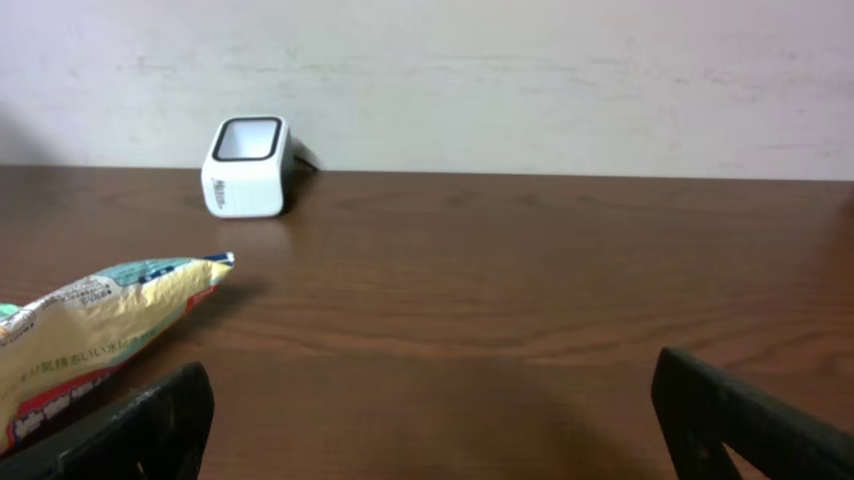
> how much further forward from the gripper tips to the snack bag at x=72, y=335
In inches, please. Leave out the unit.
5.1
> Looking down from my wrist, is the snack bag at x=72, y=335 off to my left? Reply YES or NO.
YES.
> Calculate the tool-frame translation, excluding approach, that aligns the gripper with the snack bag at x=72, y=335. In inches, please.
left 8.0 and down 3.3
